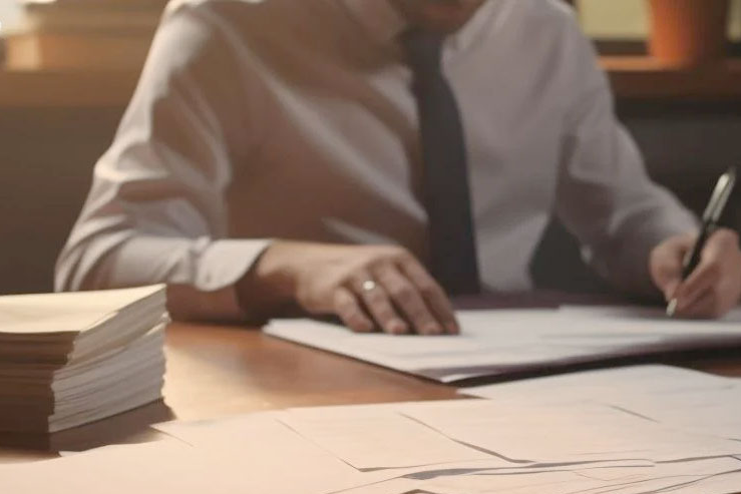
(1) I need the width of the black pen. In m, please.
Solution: 0.01 metres.
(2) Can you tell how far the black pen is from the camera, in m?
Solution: 1.45 metres.
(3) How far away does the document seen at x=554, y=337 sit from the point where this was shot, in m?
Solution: 1.29 metres.
